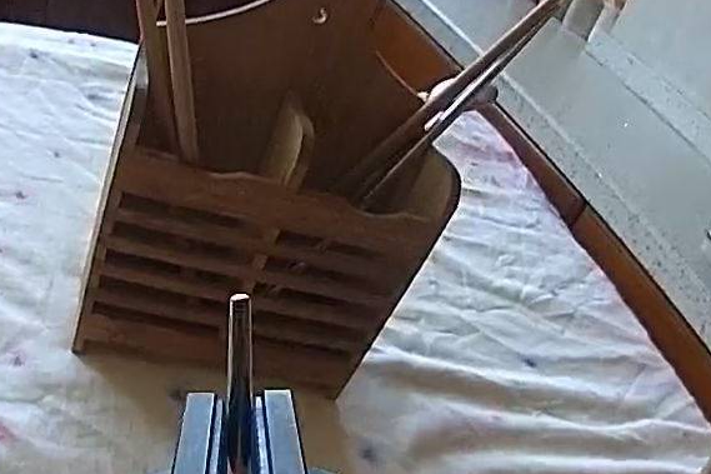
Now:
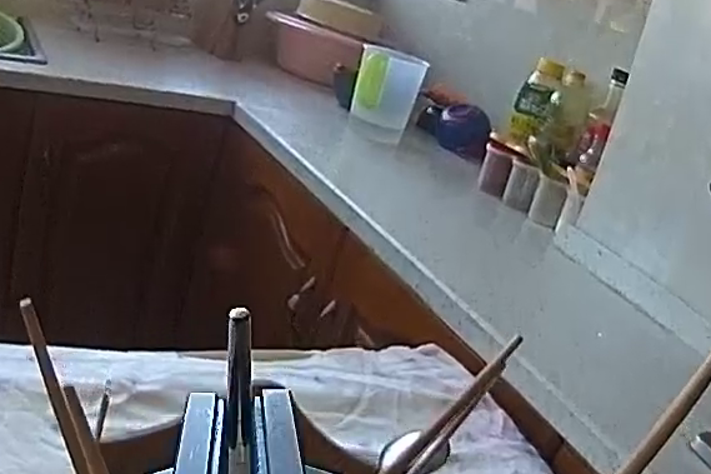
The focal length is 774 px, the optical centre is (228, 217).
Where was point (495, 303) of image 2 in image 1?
[527, 74]
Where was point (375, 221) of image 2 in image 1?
out of view
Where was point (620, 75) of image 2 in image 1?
out of view
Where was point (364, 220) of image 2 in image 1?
out of view
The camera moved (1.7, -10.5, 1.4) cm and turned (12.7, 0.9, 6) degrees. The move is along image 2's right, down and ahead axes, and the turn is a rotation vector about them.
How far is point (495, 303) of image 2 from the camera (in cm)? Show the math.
In image 1: (527, 74)
Lens distortion: too large to triangulate
Depth by eye ≈ 81.1 cm
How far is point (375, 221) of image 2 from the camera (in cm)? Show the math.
In image 1: out of view, so can't triangulate
Depth by eye ≈ 96.9 cm
